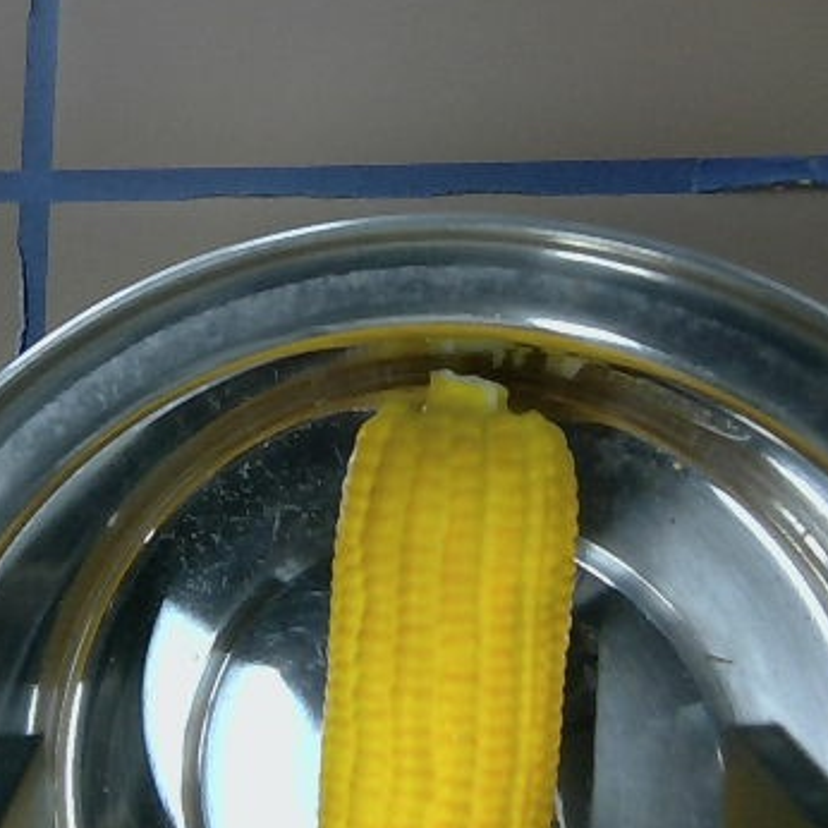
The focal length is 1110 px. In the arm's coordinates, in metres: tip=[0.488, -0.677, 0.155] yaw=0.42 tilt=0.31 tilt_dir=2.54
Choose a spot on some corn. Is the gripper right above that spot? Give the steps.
Corn: pixel (460, 508)
Going straight down, the gripper lands at: (408, 699)
Error right in the picture ≈ 0.011 m
Error up in the picture ≈ 0.037 m
Picture right, in the arm's axes = (cos(yaw), sin(yaw)) = (cos(0.42), sin(0.42)) = (0.913, 0.408)
Picture up, in the arm's axes = (-sin(yaw), cos(yaw)) = (-0.408, 0.913)
Move = error right · picture right + error up · picture up = 0.011 · (0.913, 0.408) + 0.037 · (-0.408, 0.913) = (-0.005, 0.038) m
Target = tip + move = (0.488, -0.677) + (-0.005, 0.038) = (0.483, -0.639) m
Length of the move = √((-0.005)² + 0.038²) = 0.038 m
Lined up (within 0.02 m)? 0.038 ≥ 0.02, so no
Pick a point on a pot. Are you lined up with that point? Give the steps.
Pot: pixel (814, 549)
Going straight down, the gripper lands at: (408, 699)
Error right in the picture ≈ 0.082 m
Error up in the picture ≈ 0.027 m
Picture right, in the arm's axes = (cos(yaw), sin(yaw)) = (cos(0.42), sin(0.42)) = (0.913, 0.408)
Picture up, in the arm's axes = (-sin(yaw), cos(yaw)) = (-0.408, 0.913)
Move = error right · picture right + error up · picture up = 0.082 · (0.913, 0.408) + 0.027 · (-0.408, 0.913) = (0.064, 0.058) m
Target = tip + move = (0.488, -0.677) + (0.064, 0.058) = (0.552, -0.619) m
Length of the move = √(0.064² + 0.058²) = 0.086 m
Lined up (within 0.02 m)? 0.086 ≥ 0.02, so no
